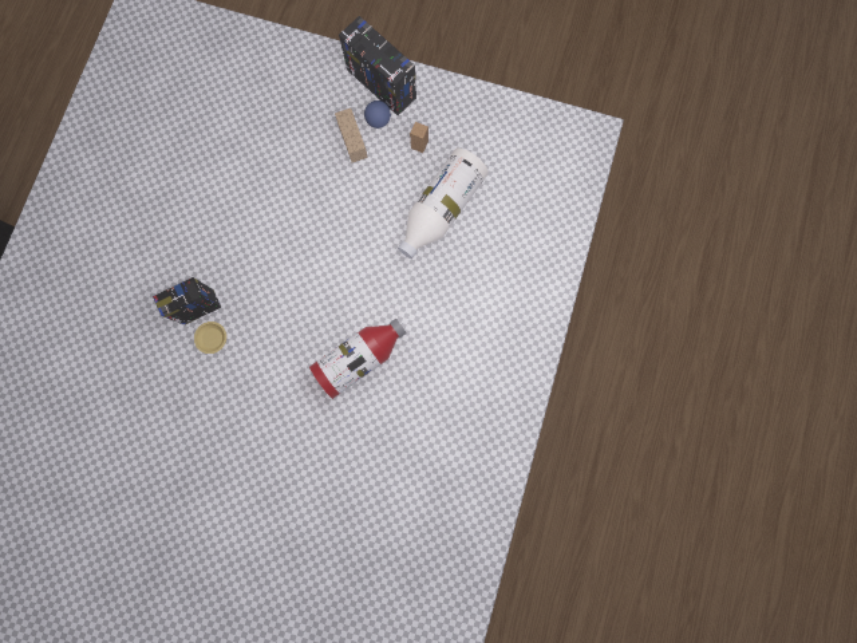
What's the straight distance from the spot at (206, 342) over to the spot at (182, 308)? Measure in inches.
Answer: 3.4 in
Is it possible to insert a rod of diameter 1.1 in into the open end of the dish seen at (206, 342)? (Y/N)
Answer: Y
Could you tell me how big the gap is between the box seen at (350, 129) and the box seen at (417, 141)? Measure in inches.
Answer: 3.0 in
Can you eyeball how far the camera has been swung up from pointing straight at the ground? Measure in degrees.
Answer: 10 degrees
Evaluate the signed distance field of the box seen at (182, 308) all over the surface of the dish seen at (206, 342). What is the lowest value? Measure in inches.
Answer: 0.6 in
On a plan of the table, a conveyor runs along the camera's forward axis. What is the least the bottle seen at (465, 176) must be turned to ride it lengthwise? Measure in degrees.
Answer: 35 degrees
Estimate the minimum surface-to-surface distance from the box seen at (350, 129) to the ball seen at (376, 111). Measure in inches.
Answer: 0.7 in
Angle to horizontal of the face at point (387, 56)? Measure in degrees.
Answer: 0 degrees
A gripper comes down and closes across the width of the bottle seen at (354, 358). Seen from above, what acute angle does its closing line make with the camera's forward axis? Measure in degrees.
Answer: 36 degrees
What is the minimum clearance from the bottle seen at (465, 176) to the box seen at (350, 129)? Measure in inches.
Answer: 4.9 in
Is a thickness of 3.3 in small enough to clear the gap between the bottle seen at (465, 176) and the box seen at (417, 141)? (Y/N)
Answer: N
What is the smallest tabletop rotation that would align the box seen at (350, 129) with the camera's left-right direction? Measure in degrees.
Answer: 70 degrees
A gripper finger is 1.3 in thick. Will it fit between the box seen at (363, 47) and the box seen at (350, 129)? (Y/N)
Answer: Y
